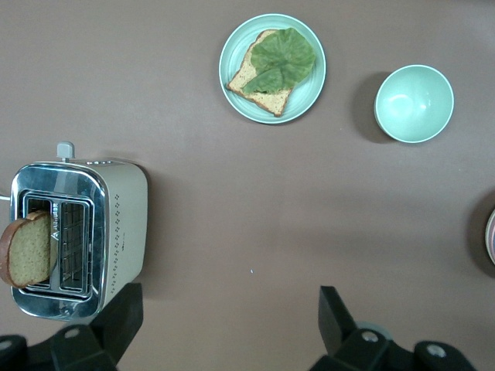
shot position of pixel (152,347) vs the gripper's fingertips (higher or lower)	lower
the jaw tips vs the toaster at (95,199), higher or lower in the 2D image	lower
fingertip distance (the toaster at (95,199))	35.7 cm
